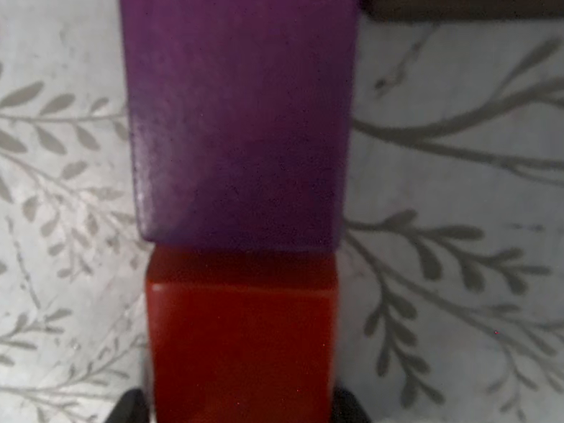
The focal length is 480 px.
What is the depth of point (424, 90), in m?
0.07
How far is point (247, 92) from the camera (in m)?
0.06
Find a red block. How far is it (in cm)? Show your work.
Position in the image: (241, 309)
Edges: (155, 407), (329, 417)
Apparent span = sqrt((329 - 155)^2 + (417 - 407)^2) = 174 px
Real span ≈ 2.8 cm
Distance from the camera = focal length * real span / apparent span = 480 * 2.8 / 174 = 7.7 cm
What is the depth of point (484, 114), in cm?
7.3
